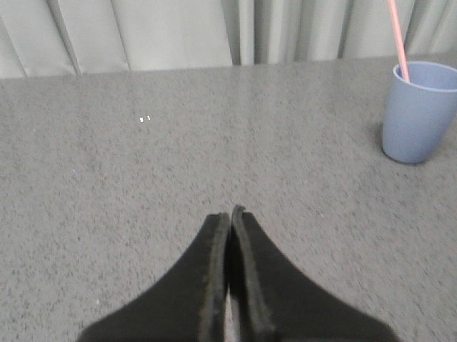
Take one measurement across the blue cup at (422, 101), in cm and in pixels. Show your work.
True size ~ 12.1 cm
Edge pixels: (413, 162), (428, 62)
Size in the image = sqrt((428 - 413)**2 + (162 - 62)**2) = 101 px
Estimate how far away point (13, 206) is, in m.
0.38
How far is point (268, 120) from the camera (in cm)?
52.4
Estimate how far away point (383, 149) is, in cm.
46.0
